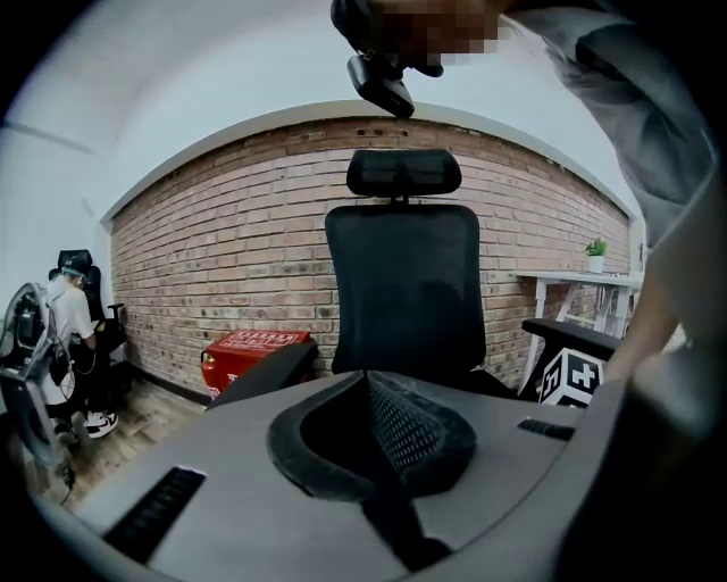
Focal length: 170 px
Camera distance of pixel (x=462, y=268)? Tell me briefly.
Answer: Seen from the camera, pixel (x=462, y=268) lies at a depth of 49.3cm.
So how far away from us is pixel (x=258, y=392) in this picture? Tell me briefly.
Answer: Pixel (x=258, y=392) appears at a camera distance of 17.6cm.
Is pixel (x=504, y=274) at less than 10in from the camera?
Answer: no
